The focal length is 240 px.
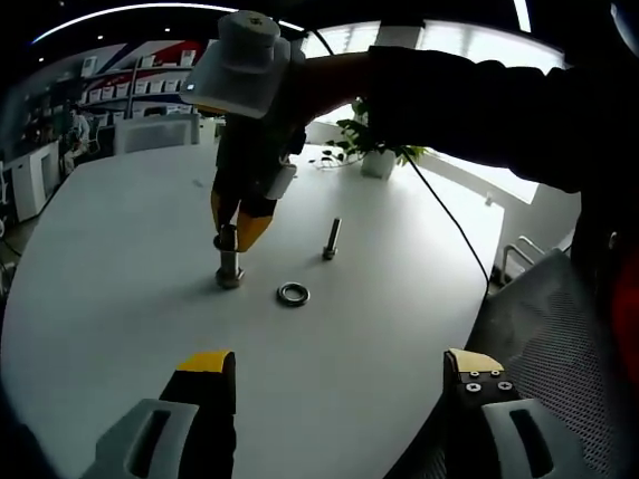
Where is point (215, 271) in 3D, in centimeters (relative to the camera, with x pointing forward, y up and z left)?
(26.5, -3.8, 12.7)

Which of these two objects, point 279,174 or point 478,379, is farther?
point 279,174

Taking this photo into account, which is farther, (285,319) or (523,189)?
(523,189)

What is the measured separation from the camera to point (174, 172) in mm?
556

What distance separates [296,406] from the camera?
0.486ft

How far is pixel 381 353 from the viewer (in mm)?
210

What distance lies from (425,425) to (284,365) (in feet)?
0.452

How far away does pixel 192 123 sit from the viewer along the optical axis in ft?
2.895

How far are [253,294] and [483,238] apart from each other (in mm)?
704

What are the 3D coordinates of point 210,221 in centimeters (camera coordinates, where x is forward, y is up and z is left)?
(36.7, 3.2, 18.3)

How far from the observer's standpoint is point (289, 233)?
383mm

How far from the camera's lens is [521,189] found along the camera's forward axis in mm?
1872

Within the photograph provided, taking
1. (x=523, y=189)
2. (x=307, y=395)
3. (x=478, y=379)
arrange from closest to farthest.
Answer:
(x=478, y=379) < (x=307, y=395) < (x=523, y=189)

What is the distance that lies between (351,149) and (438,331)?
2.604 ft

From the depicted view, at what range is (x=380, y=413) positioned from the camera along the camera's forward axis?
15.2 centimetres

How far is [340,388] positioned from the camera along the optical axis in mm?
170

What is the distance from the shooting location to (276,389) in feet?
0.522

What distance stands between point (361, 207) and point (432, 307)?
0.342 m

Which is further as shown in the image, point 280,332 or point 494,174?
point 494,174

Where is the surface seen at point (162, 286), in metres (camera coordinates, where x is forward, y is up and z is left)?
(0.221, -0.050, 0.178)

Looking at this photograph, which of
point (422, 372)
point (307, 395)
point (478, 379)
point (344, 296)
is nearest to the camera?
point (478, 379)

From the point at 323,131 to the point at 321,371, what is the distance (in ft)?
13.177

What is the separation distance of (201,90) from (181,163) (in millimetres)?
664
